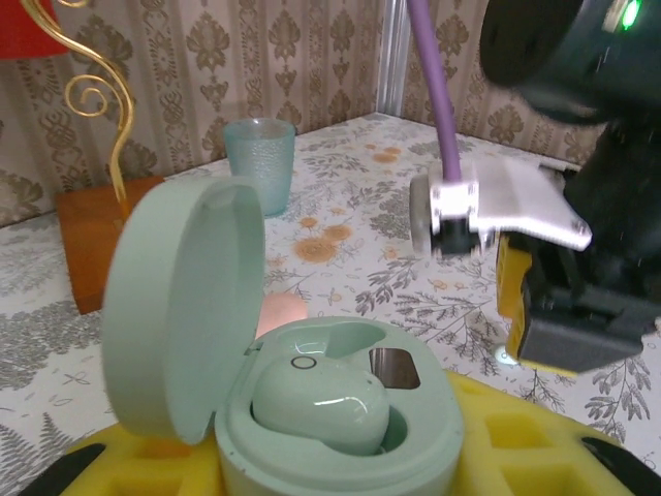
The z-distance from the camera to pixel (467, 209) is seventeen centimetres.
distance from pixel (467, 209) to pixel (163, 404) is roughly fifteen centimetres
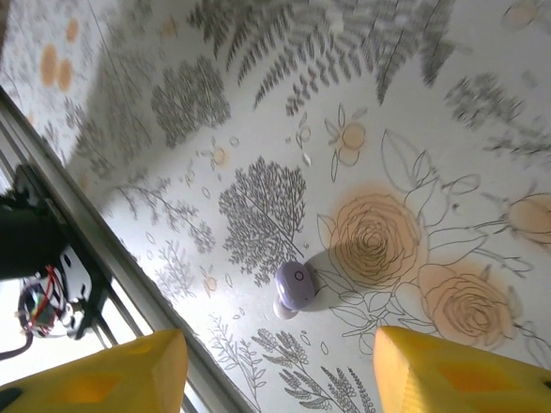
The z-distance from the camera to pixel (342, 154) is sixteen centimetres.
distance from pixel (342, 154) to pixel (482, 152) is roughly five centimetres
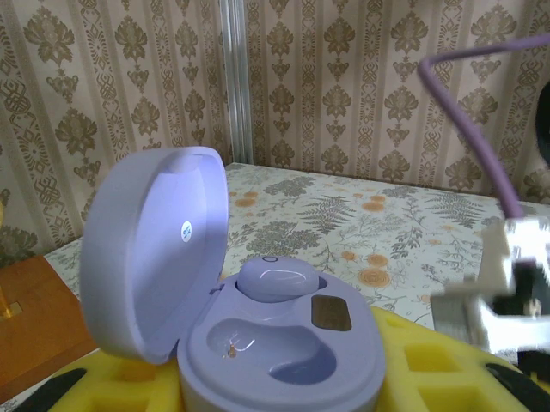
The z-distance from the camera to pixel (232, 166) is eighty-five centimetres.
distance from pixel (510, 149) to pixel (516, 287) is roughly sixty-three centimetres
